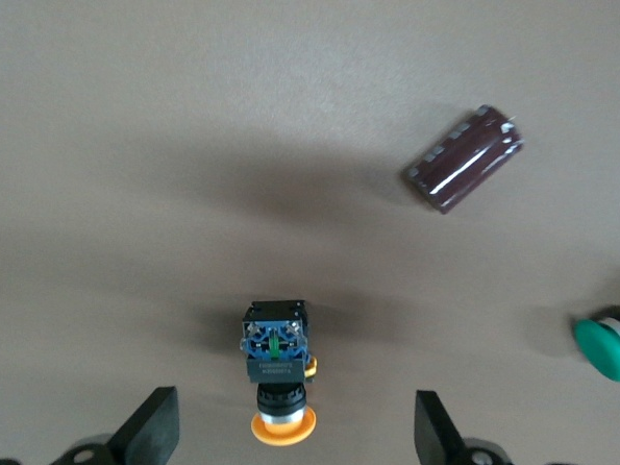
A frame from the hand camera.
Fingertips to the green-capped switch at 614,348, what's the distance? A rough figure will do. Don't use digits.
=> One hundred eighty-two millimetres
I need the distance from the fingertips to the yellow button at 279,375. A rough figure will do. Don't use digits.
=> Sixty-three millimetres
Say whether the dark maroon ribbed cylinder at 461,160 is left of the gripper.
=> Nope
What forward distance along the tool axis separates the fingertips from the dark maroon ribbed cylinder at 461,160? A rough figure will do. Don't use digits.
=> Forty-three millimetres
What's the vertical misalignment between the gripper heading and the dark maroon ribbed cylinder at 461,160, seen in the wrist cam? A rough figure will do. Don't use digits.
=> One hundred millimetres up
